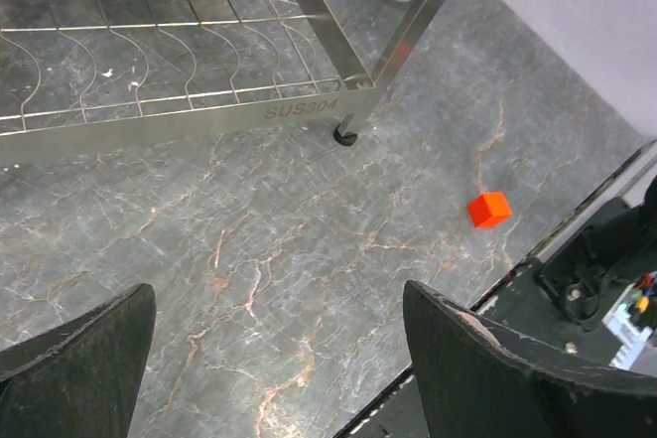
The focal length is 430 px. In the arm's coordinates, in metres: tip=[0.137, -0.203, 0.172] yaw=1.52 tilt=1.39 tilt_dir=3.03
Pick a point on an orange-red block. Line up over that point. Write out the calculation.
Orange-red block: at (490, 211)
Going straight down, the gripper lands at: (207, 379)
Offset right in the image ≈ 0.249 m
Offset up in the image ≈ 0.159 m
Image right, in the arm's axes = (cos(yaw), sin(yaw)) = (cos(1.52), sin(1.52)) = (0.051, 0.999)
Image up, in the arm's axes = (-sin(yaw), cos(yaw)) = (-0.999, 0.051)
Move = offset right × image right + offset up × image up = 0.249 × (0.051, 0.999) + 0.159 × (-0.999, 0.051) = (-0.146, 0.257) m
Target = tip + move = (0.137, -0.203) + (-0.146, 0.257) = (-0.009, 0.054) m
Length of the move = √((-0.146)² + 0.257²) = 0.296 m
Lined up to begin with (within 0.02 m)? 0.296 ≥ 0.02, so no
